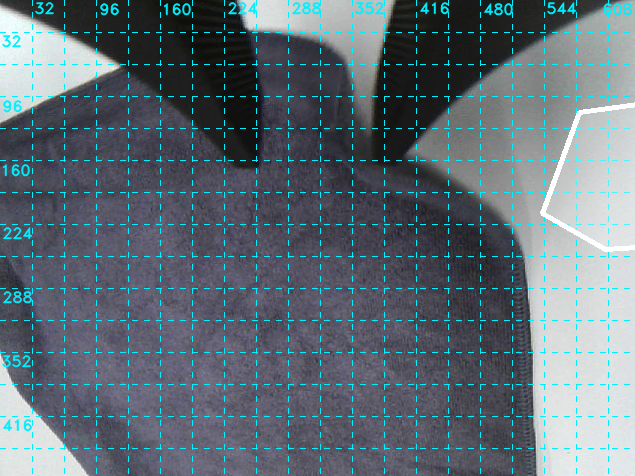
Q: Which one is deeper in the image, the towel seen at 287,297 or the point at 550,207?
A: My answer is the towel seen at 287,297.
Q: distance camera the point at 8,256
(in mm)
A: Roughly 308 mm from the viewpoint.
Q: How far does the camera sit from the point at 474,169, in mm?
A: It's roughly 184 mm from the lens.
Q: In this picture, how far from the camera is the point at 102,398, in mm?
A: It's about 325 mm away.
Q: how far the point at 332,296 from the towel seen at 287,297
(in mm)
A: Close to 24 mm.
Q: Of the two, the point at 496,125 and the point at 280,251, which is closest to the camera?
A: The nearer one is the point at 496,125.
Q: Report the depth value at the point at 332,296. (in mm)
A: It's 229 mm away.
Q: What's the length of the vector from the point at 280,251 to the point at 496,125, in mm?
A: That's roughly 107 mm.
